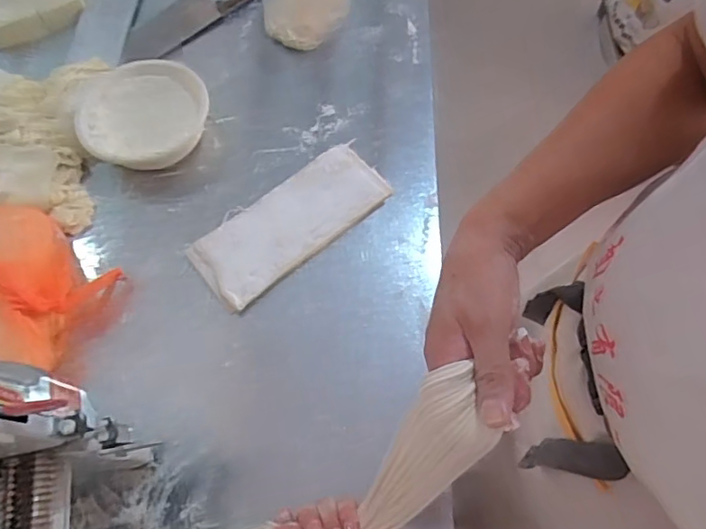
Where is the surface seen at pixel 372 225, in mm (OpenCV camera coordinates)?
(29, -58, 811)

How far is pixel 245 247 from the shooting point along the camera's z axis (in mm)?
792

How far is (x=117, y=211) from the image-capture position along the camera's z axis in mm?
859

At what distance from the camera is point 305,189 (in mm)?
819

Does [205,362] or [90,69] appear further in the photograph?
[90,69]

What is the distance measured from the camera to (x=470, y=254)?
378mm

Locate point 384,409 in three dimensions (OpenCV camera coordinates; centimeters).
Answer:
(4.1, 18.5, 69.4)

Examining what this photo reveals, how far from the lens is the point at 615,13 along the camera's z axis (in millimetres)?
1946

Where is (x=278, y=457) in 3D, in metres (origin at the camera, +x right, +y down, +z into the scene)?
(-0.092, 0.240, 0.684)

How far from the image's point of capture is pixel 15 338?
707 mm

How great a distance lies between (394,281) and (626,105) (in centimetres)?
41.7

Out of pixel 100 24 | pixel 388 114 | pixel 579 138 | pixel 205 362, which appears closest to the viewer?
pixel 579 138

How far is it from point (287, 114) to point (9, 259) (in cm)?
45.4

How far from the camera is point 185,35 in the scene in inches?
40.03

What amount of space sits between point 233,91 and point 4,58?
0.457 meters

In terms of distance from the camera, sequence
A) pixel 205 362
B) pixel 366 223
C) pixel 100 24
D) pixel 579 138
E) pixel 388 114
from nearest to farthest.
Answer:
pixel 579 138
pixel 205 362
pixel 366 223
pixel 388 114
pixel 100 24

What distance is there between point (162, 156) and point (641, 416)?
72.2 cm

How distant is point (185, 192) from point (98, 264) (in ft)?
0.540

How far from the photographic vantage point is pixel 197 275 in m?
0.791

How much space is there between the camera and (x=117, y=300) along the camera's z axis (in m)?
0.788

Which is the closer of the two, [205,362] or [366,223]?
[205,362]

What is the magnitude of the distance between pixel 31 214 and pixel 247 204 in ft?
0.981

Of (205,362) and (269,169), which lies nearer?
(205,362)
